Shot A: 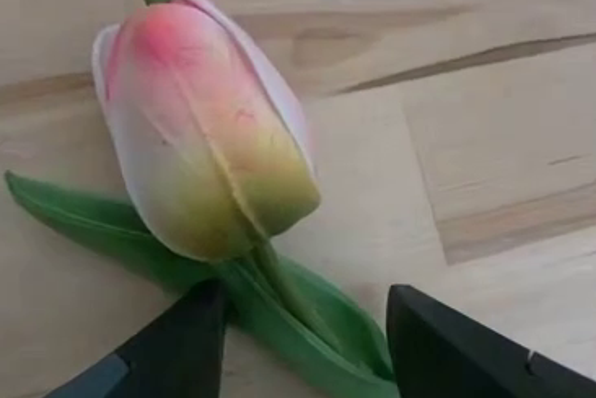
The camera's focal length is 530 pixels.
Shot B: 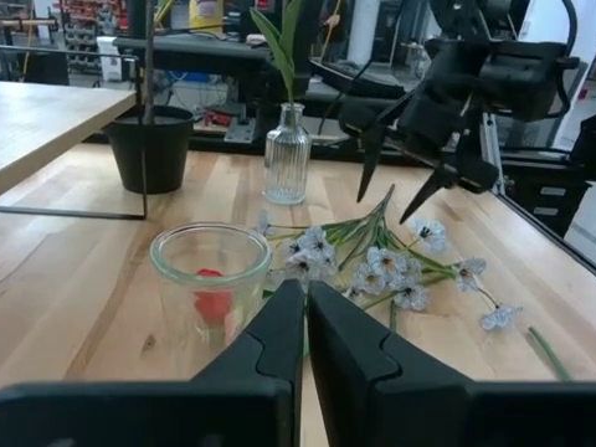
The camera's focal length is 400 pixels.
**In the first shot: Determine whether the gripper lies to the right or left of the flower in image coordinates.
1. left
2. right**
2

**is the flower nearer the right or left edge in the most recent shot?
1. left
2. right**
2

